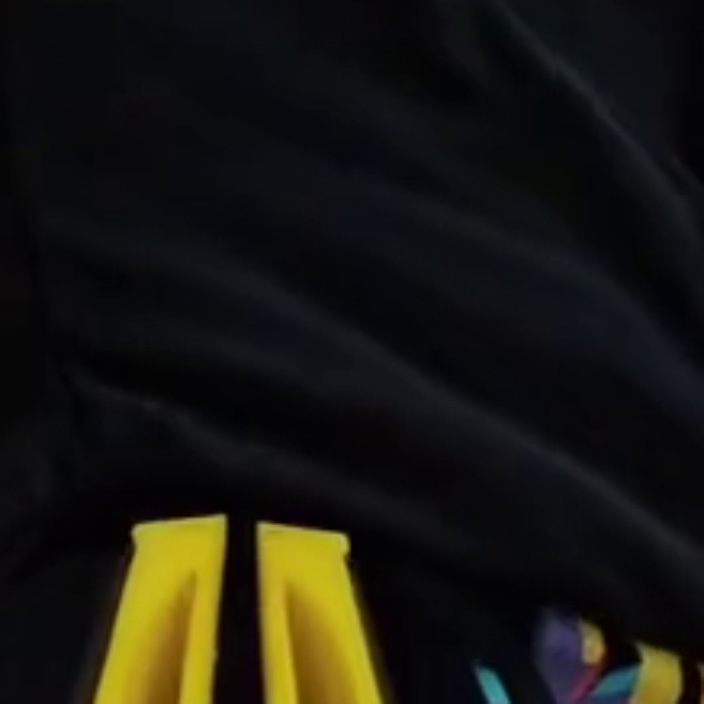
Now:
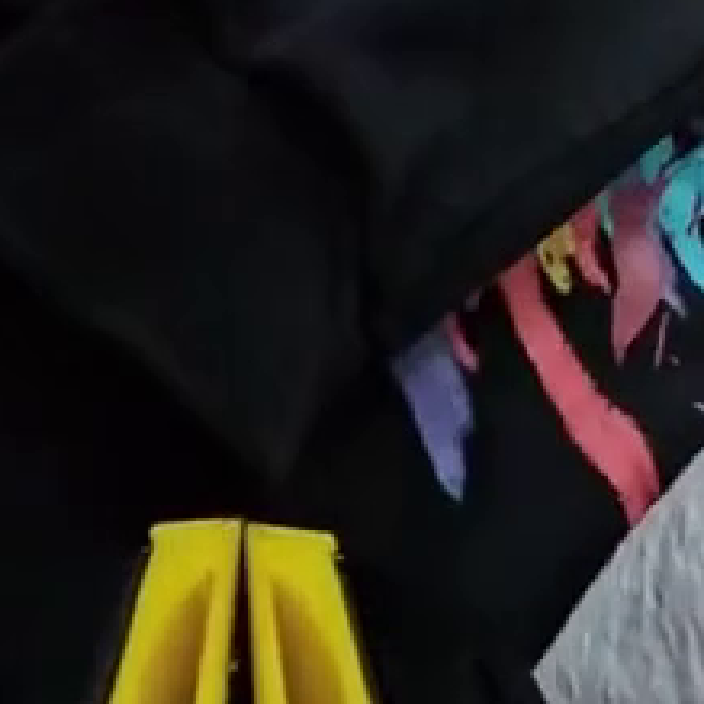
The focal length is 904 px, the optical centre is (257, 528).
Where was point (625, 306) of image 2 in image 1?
out of view
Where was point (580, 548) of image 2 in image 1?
out of view
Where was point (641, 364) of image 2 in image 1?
out of view
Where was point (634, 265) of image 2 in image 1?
out of view
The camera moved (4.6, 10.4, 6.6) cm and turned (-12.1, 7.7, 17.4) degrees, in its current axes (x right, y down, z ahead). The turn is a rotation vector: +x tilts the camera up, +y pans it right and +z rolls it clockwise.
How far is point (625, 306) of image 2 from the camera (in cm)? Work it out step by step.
Match in image 1: out of view, so can't triangulate
Estimated depth ≈ 29.6 cm
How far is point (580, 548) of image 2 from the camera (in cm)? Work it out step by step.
Match in image 1: out of view, so can't triangulate
Estimated depth ≈ 27.3 cm
